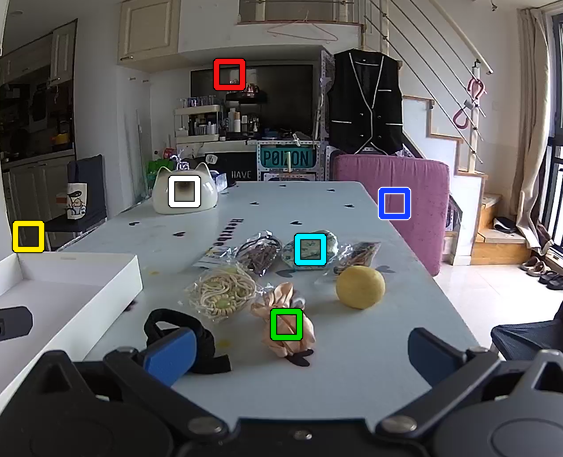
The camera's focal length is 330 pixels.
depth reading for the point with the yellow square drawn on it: 239.7 cm
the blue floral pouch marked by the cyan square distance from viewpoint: 49.0 cm
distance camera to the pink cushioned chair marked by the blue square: 191.5 cm
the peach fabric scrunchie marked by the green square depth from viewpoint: 29.6 cm
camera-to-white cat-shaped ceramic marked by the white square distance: 80.4 cm
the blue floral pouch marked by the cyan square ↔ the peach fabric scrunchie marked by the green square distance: 20.6 cm
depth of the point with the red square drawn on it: 235.3 cm
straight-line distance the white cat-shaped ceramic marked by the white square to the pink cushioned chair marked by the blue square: 144.7 cm
